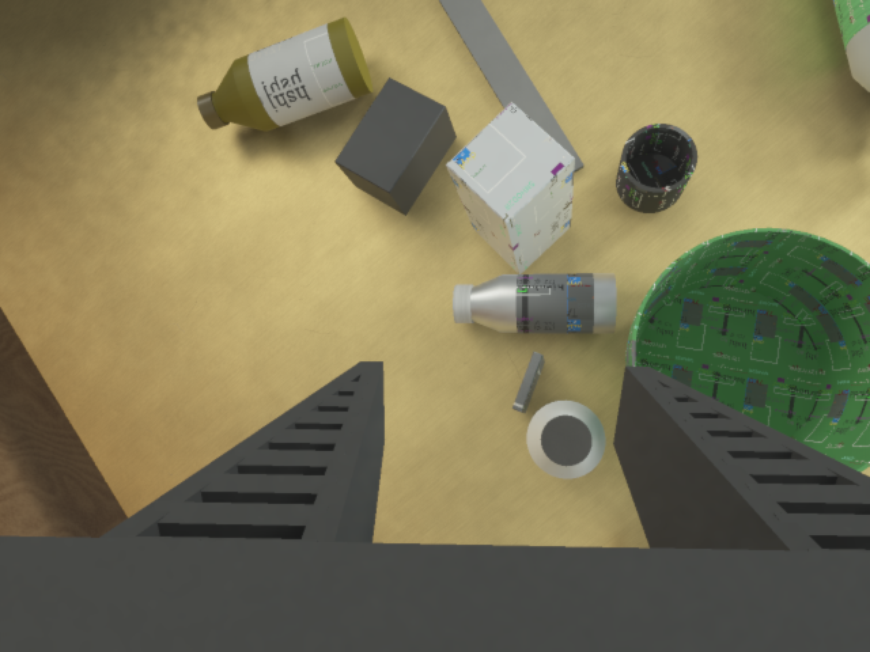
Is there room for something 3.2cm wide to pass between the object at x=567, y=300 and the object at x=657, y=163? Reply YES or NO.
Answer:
YES
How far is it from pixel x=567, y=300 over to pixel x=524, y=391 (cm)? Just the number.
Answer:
7.2
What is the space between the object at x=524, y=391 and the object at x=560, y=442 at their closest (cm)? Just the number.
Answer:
0.9
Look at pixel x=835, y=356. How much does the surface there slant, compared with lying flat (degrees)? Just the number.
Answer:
79
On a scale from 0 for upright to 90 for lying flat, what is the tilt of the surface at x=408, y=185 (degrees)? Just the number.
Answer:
0
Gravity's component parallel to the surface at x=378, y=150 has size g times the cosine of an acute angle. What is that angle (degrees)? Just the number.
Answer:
90
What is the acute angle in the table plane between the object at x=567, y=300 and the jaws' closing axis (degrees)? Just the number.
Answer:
1
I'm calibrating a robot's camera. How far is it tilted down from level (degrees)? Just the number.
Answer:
75
